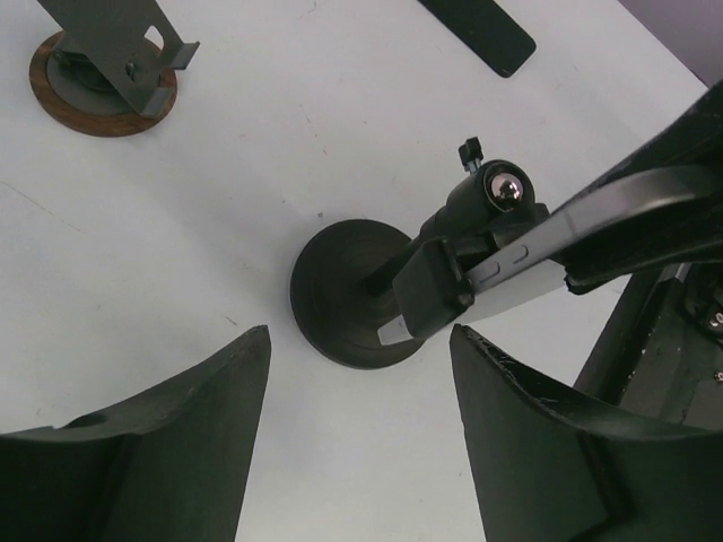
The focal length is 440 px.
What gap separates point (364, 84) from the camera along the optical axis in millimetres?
395

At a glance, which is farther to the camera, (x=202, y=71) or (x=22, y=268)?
(x=202, y=71)

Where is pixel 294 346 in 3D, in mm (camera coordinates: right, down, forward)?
(-49, 50, 306)

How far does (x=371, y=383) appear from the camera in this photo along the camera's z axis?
0.315 metres

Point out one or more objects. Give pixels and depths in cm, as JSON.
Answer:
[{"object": "dark flat bar", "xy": [480, 32], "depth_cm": 45.6}, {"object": "clamp", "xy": [432, 289], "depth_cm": 13.8}]

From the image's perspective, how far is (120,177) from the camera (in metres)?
0.304

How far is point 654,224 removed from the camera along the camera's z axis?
0.101m

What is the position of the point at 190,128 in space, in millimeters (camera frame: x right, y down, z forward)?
(-132, -110, 331)

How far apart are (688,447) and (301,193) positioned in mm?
320

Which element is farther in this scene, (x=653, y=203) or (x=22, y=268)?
(x=22, y=268)

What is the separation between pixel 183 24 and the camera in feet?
1.169

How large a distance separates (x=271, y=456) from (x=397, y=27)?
1.305 feet

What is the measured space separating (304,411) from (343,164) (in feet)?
0.643

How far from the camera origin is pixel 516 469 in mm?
87

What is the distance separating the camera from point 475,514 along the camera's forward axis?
310 millimetres

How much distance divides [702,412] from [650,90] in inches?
14.70

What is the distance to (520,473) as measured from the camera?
8.5cm

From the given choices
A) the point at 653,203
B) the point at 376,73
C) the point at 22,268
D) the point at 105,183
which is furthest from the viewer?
the point at 376,73
